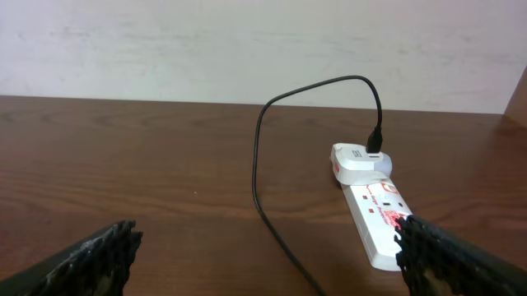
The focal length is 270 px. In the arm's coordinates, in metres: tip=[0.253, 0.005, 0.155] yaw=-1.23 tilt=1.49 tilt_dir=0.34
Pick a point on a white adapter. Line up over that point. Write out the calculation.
White adapter: pixel (361, 168)
Going straight down, the gripper lands: below the picture
Offset right in the picture ≈ 0.124 m
Offset up in the picture ≈ 0.213 m
Picture right, in the arm's axes = (cos(yaw), sin(yaw)) = (cos(-1.23), sin(-1.23)) = (0.334, -0.942)
Picture up, in the arm's axes = (-sin(yaw), cos(yaw)) = (0.942, 0.334)
Move = offset right × picture right + offset up × picture up = 0.124 × (0.334, -0.942) + 0.213 × (0.942, 0.334) = (0.242, -0.046) m
Goal = tip + move = (0.253, 0.005) + (0.242, -0.046) = (0.495, -0.041) m
Distance to move = √(0.242² + (-0.046)²) = 0.246 m
Lined up already (within 0.02 m)? 0.246 ≥ 0.02, so no
